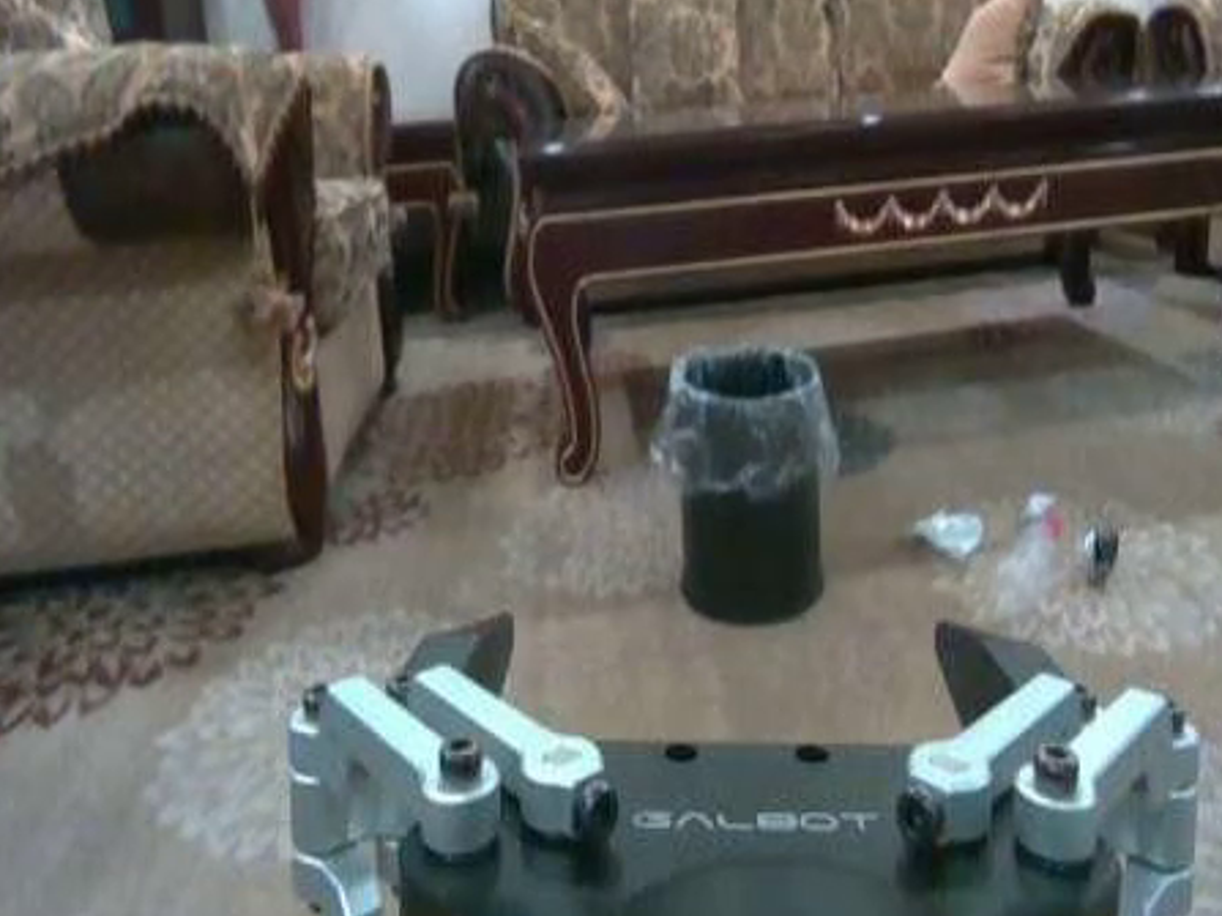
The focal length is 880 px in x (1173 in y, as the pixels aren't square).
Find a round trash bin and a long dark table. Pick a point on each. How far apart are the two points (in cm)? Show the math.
Round trash bin: pixel (750, 482), depth ≈ 122.7 cm
Long dark table: pixel (917, 176), depth ≈ 174.6 cm
Difference in the image plane ≈ 53.7 cm
Depth difference = 174.6 - 122.7 = 51.9 cm
Total distance = sqrt(difference in the image plane^2 + depth difference^2) = sqrt(53.7^2 + 51.9^2) = 74.7 cm
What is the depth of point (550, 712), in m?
1.138
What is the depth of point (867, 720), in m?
1.084
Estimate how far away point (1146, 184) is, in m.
1.814
